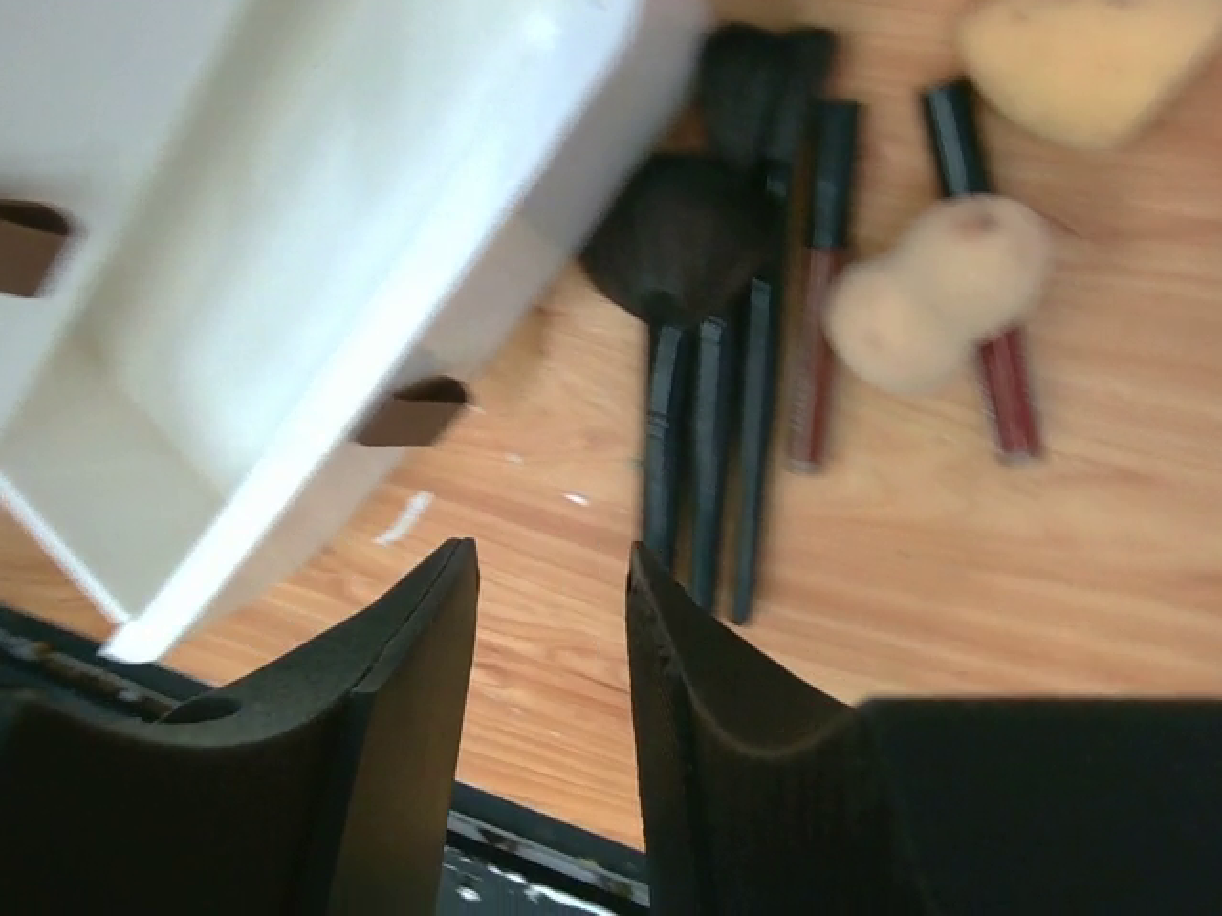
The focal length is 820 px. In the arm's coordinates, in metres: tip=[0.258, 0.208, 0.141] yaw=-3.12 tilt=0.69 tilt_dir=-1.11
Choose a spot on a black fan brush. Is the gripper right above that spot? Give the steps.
Black fan brush: at (683, 241)
Spot straight below the gripper: (686, 426)
Error right in the picture ≈ 0.000 m
Error up in the picture ≈ 0.055 m
Picture right, in the arm's axes = (cos(yaw), sin(yaw)) = (cos(-3.12), sin(-3.12)) = (-1.000, -0.022)
Picture up, in the arm's axes = (-sin(yaw), cos(yaw)) = (0.022, -1.000)
Move = error right * picture right + error up * picture up = 0.000 * (-1.000, -0.022) + 0.055 * (0.022, -1.000) = (0.001, -0.055) m
Goal = tip + move = (0.258, 0.208) + (0.001, -0.055) = (0.259, 0.153) m
Distance to move = sqrt(0.001^2 + (-0.055)^2) = 0.055 m
Lined up (within 0.02 m)? 0.055 >= 0.02, so no
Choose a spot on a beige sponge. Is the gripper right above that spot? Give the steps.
Beige sponge: at (1077, 64)
Spot straight below the gripper: (686, 426)
Error right in the picture ≈ 0.089 m
Error up in the picture ≈ 0.093 m
Picture right, in the arm's axes = (cos(yaw), sin(yaw)) = (cos(-3.12), sin(-3.12)) = (-1.000, -0.022)
Picture up, in the arm's axes = (-sin(yaw), cos(yaw)) = (0.022, -1.000)
Move = error right * picture right + error up * picture up = 0.089 * (-1.000, -0.022) + 0.093 * (0.022, -1.000) = (-0.087, -0.095) m
Goal = tip + move = (0.258, 0.208) + (-0.087, -0.095) = (0.171, 0.113) m
Distance to move = sqrt((-0.087)^2 + (-0.095)^2) = 0.129 m
Lined up (within 0.02 m)? 0.129 >= 0.02, so no
